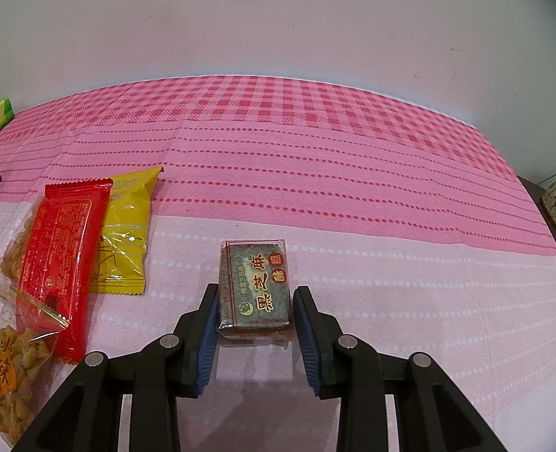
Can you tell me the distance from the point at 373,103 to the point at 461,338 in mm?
318

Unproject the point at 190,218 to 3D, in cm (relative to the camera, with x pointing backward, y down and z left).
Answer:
(-15.8, -0.5, 5.6)

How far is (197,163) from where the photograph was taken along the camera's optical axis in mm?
195

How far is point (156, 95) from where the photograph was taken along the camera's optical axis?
29.6cm

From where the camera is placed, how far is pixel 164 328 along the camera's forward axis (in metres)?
0.11

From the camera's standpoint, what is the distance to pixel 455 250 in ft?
0.53

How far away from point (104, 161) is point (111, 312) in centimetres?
15.4

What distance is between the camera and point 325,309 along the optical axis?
12.7 centimetres

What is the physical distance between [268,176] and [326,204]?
0.05 m

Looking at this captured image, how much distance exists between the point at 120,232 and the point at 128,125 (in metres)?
0.18

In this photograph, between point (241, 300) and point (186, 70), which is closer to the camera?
point (241, 300)

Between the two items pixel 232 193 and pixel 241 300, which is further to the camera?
pixel 232 193

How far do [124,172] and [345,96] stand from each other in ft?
0.99

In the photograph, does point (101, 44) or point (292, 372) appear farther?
point (101, 44)

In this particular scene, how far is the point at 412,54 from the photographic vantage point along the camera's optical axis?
302 millimetres

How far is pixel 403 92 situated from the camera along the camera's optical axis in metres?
0.35

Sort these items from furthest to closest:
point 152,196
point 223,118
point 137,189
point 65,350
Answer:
1. point 223,118
2. point 152,196
3. point 137,189
4. point 65,350

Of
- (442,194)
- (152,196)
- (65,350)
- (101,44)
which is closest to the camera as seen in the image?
(65,350)

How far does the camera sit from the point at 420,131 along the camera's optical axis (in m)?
0.29

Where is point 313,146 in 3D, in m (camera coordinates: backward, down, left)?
(-0.224, -0.073, -0.033)

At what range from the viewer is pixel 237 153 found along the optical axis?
20.7 cm

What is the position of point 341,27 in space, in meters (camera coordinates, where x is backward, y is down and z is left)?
(-0.288, -0.295, -0.103)

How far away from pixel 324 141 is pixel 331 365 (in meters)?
0.20
